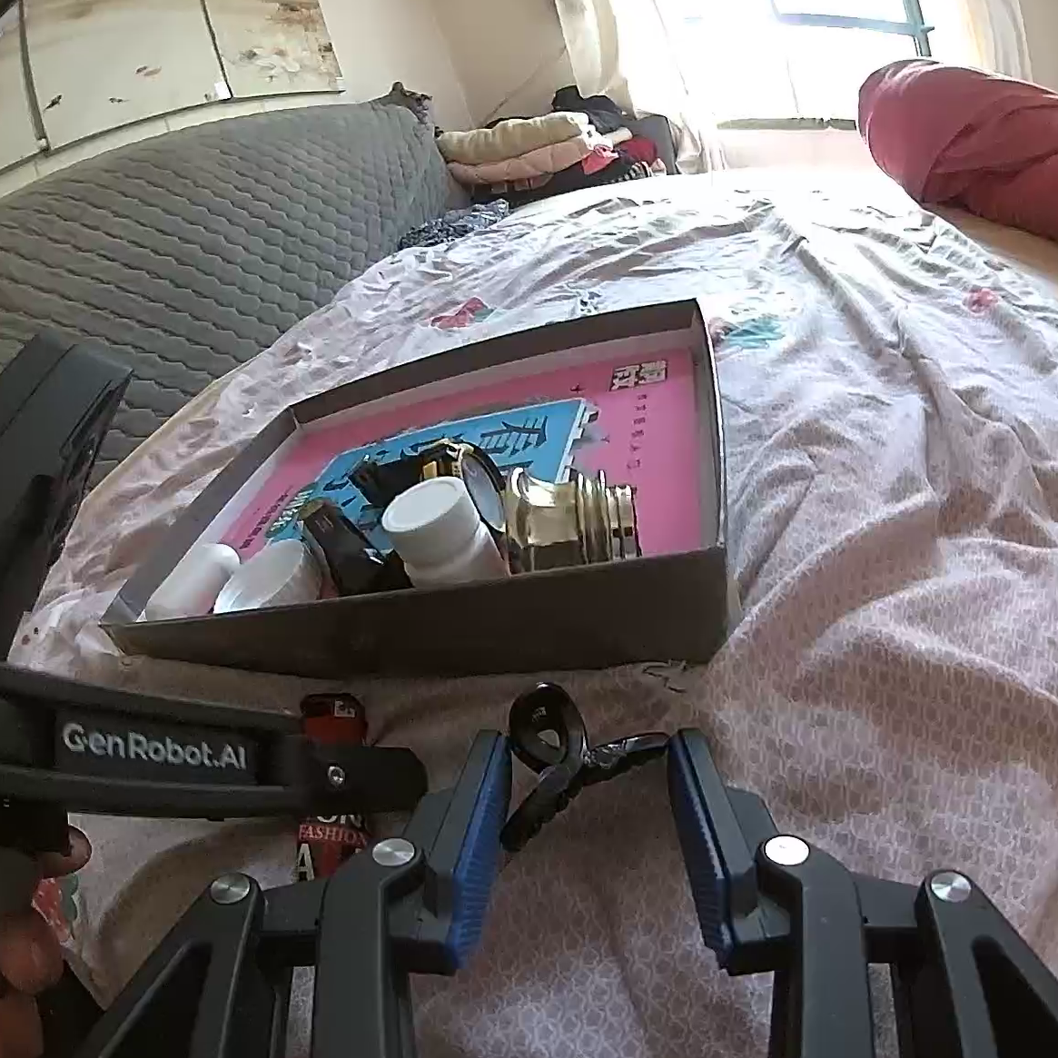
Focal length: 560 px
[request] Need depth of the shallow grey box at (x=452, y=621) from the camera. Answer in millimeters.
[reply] about 152 mm
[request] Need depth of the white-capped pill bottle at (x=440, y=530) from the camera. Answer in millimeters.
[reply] about 141 mm
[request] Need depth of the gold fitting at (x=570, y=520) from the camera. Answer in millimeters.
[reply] about 143 mm
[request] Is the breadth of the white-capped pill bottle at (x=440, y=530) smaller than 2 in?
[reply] yes
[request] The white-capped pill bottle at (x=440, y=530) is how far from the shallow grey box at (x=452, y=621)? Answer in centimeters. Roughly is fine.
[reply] about 3 cm
